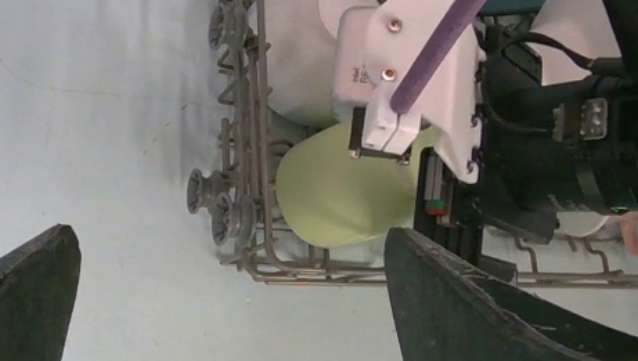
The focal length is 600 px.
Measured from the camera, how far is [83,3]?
399mm

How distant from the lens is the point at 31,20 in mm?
378

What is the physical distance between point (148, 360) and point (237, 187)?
123 millimetres

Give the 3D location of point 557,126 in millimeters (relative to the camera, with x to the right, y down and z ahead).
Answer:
(96, -22, 258)

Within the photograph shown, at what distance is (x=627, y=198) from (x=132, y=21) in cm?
32.6

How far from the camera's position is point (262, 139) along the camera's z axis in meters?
0.34

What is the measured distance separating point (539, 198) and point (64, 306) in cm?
21.0

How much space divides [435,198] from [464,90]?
0.152 feet

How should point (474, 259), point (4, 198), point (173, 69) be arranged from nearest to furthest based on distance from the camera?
point (474, 259)
point (4, 198)
point (173, 69)

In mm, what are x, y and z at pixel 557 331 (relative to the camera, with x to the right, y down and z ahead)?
(32, 21, 87)

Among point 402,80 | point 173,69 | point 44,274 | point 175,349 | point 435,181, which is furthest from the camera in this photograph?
point 173,69

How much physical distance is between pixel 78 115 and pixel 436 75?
0.25 metres

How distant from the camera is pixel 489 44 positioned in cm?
31.9

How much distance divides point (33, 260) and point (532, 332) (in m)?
0.09

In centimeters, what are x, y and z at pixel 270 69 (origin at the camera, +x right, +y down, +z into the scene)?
(-3.5, -7.6, 40.8)

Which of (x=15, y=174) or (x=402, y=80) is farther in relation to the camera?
(x=15, y=174)

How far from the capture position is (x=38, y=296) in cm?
11.3

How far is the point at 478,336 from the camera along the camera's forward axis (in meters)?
0.10

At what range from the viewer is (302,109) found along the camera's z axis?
0.42 metres

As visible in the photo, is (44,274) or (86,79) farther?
(86,79)

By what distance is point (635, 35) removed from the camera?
0.21m

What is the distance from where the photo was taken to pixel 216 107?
1.409ft

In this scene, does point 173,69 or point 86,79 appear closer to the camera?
point 86,79
